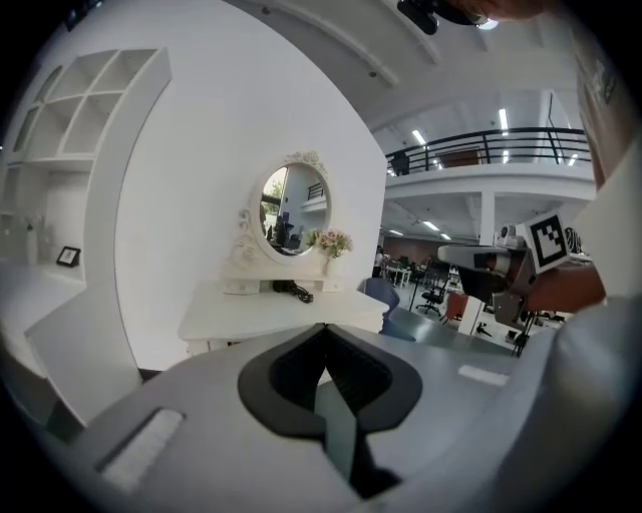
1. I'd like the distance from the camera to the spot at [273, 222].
Its depth is about 813mm.
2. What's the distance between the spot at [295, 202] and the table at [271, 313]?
Straight line: 630mm.
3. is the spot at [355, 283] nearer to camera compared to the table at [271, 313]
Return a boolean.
False
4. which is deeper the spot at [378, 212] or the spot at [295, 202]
The spot at [378, 212] is the more distant one.
